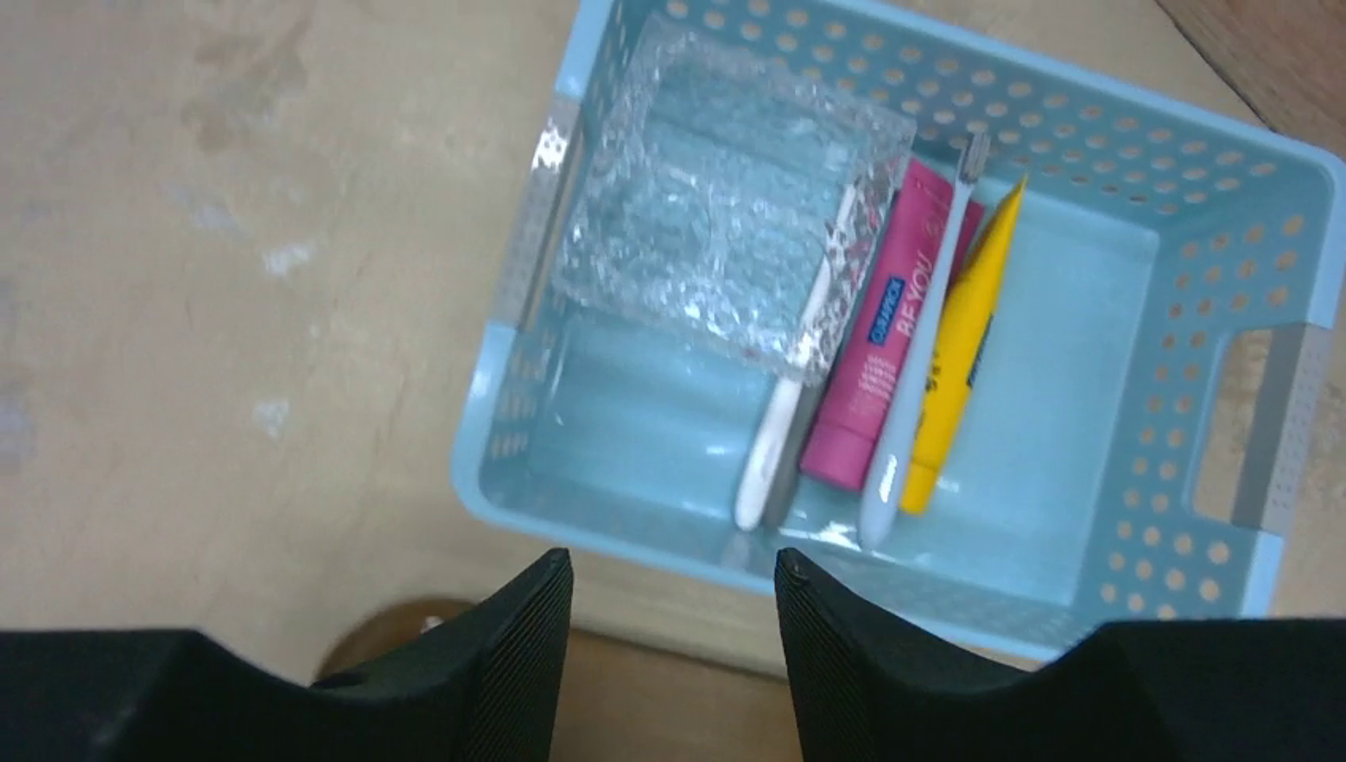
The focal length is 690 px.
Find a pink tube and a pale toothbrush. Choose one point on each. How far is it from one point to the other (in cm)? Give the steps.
Pink tube: pixel (857, 400), depth ≈ 29.2 cm
Pale toothbrush: pixel (884, 480), depth ≈ 28.4 cm
Gap in the image plane ≈ 3.4 cm
Depth gap = 29.2 - 28.4 = 0.8 cm
Distance = sqrt(gap in the image plane^2 + depth gap^2) = sqrt(3.4^2 + 0.8^2) = 3.5 cm
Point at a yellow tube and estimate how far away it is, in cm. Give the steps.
Pixel: (969, 308)
Opposite edges: (915, 512), (993, 215)
Apparent size = sqrt((993 - 915)^2 + (512 - 215)^2) = 307 px
True size ≈ 13.4 cm
Distance = focal length * true size / apparent size = 690 * 13.4 / 307 = 30.1 cm
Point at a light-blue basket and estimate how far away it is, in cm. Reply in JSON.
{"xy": [1180, 245], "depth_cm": 32.0}
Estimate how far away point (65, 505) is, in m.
0.295
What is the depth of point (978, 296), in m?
0.289
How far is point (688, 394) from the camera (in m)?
0.314
